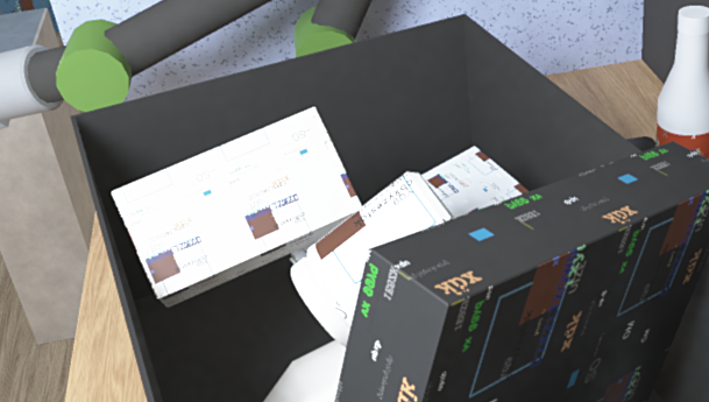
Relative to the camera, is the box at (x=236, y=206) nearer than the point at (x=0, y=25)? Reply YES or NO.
YES

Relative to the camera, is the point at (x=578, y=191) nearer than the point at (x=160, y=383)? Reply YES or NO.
YES

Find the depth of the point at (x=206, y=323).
1001 mm

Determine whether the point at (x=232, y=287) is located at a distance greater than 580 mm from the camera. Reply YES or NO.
YES

